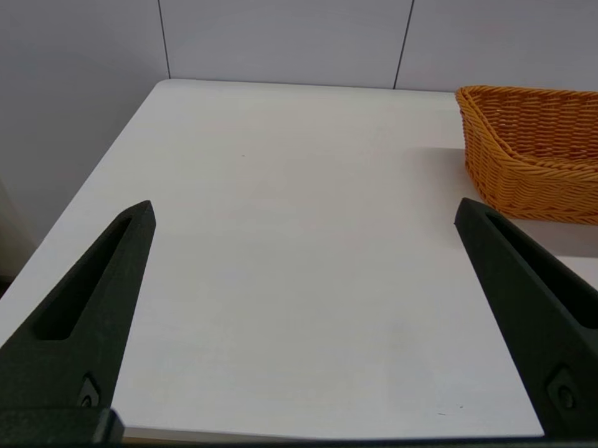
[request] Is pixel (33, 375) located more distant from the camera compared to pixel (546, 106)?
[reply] no
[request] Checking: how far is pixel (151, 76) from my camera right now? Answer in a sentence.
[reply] The camera depth at pixel (151, 76) is 0.718 metres.
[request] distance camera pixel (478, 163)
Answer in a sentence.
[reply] The distance between the lens and pixel (478, 163) is 0.481 metres.
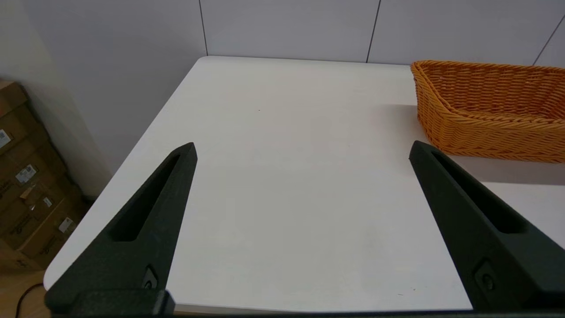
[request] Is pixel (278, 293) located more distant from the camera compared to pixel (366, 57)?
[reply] no
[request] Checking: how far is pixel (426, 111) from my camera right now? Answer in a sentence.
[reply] The camera depth at pixel (426, 111) is 0.462 metres.
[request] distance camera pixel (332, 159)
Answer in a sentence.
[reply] The distance between the lens and pixel (332, 159) is 0.434 metres.
